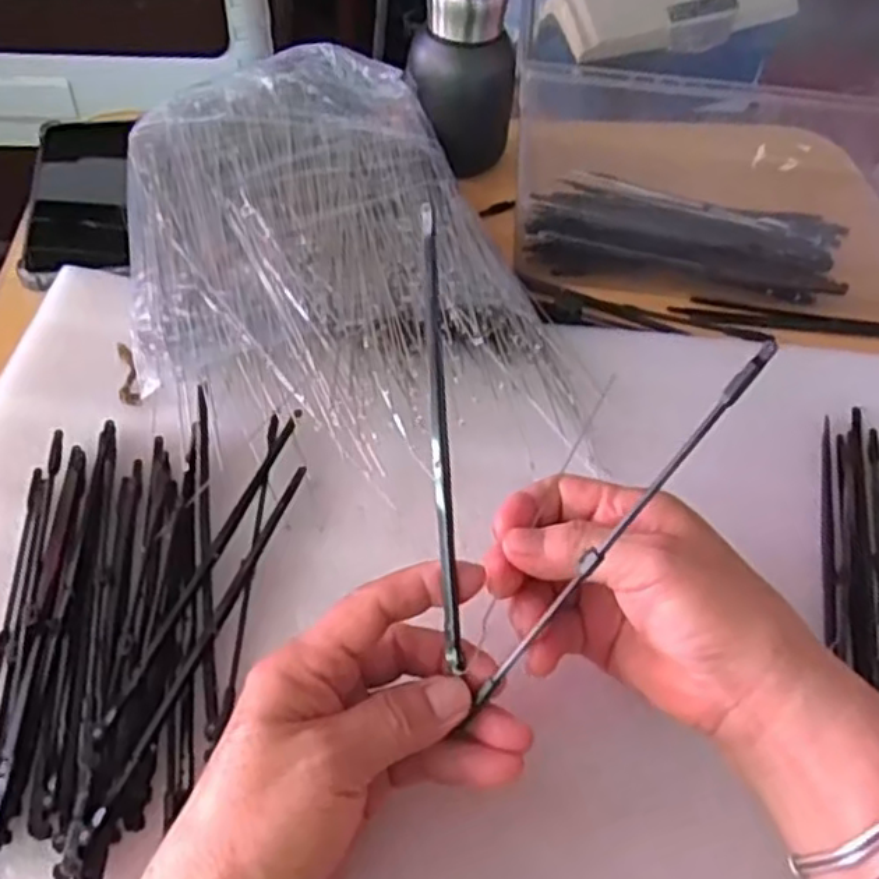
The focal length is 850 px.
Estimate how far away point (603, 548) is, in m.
0.279
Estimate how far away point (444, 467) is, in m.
0.300
